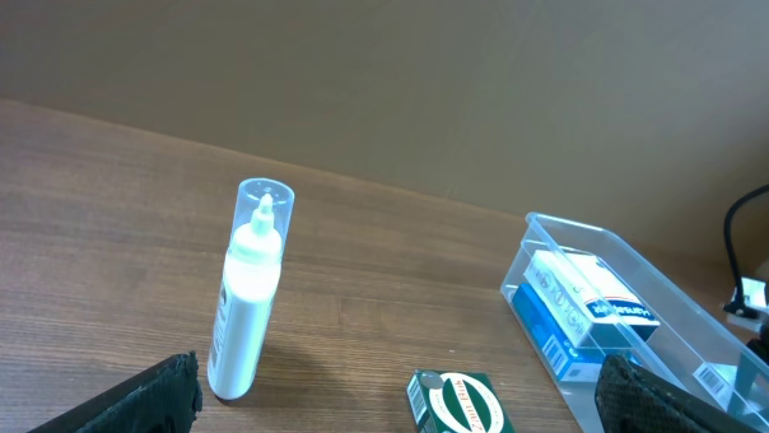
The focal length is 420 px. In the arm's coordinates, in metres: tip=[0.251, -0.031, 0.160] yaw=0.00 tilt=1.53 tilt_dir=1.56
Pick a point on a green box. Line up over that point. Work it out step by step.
Green box: pixel (457, 411)
Going straight down, the gripper lands: below the picture
Gap right in the picture ≈ 0.092 m
Gap up in the picture ≈ 0.119 m
Picture right, in the arm's axes = (cos(yaw), sin(yaw)) = (cos(0.00), sin(0.00)) = (1.000, 0.000)
Picture up, in the arm's axes = (-sin(yaw), cos(yaw)) = (0.000, 1.000)
Move = gap right × picture right + gap up × picture up = 0.092 × (1.000, 0.000) + 0.119 × (0.000, 1.000) = (0.092, 0.119) m
Goal = tip + move = (0.251, -0.031) + (0.092, 0.119) = (0.343, 0.088) m
Length of the move = √(0.092² + 0.119²) = 0.150 m
Already lined up (within 0.02 m)? 0.150 ≥ 0.02, so no
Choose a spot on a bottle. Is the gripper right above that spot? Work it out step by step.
Bottle: pixel (251, 276)
Going straight down, the gripper lands: below the picture
Gap right in the picture ≈ -0.058 m
Gap up in the picture ≈ 0.112 m
Picture right, in the arm's axes = (cos(yaw), sin(yaw)) = (cos(0.00), sin(0.00)) = (1.000, 0.000)
Picture up, in the arm's axes = (-sin(yaw), cos(yaw)) = (0.000, 1.000)
Move = gap right × picture right + gap up × picture up = -0.058 × (1.000, 0.000) + 0.112 × (0.000, 1.000) = (-0.058, 0.112) m
Goal = tip + move = (0.251, -0.031) + (-0.058, 0.112) = (0.193, 0.081) m
Length of the move = √((-0.058)² + 0.112²) = 0.126 m
Lined up (within 0.02 m)? 0.126 ≥ 0.02, so no
